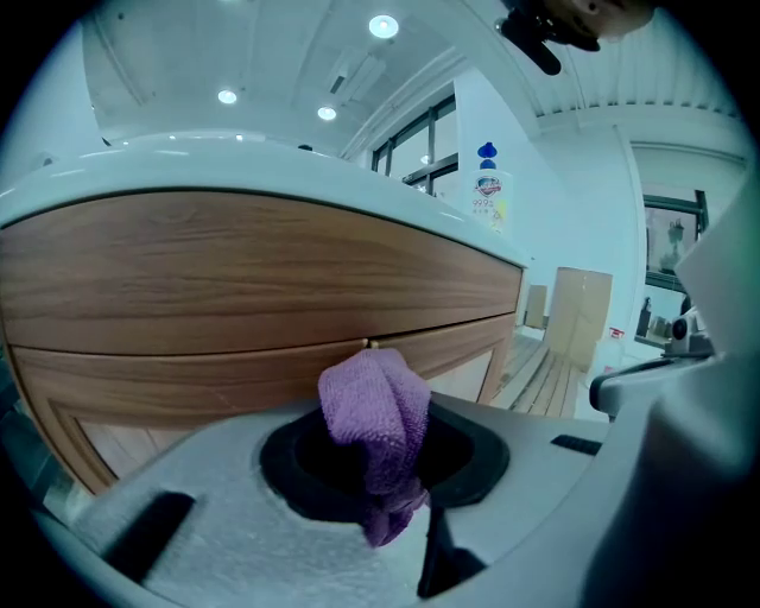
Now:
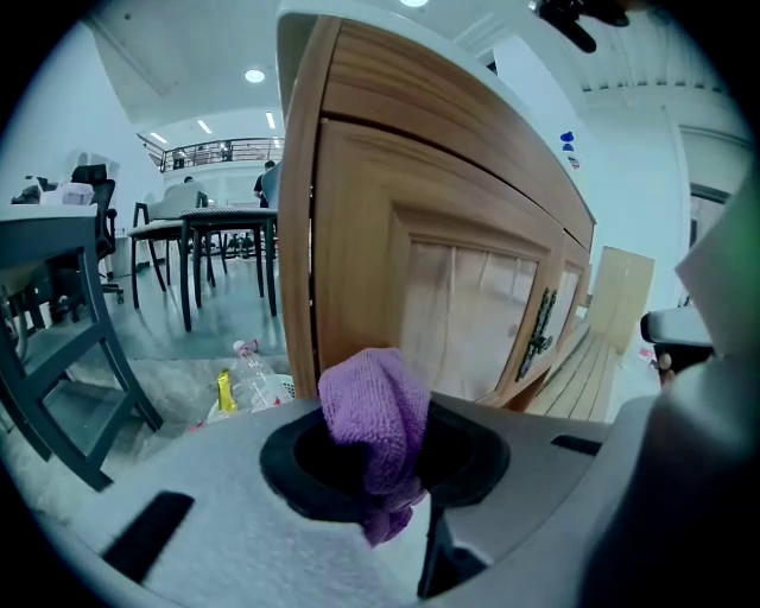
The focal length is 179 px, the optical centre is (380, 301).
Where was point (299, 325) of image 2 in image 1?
moved
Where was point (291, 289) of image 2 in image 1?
moved
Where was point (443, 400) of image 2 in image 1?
on the gripper
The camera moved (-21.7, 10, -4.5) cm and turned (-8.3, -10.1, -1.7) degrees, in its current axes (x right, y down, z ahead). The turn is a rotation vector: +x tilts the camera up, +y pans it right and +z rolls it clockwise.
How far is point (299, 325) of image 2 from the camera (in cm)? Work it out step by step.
Same point in image 1: it moved, so can't triangulate
Depth ~ 7.6 cm
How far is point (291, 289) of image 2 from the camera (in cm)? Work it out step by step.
Same point in image 1: it moved, so can't triangulate
Depth ~ 7.1 cm
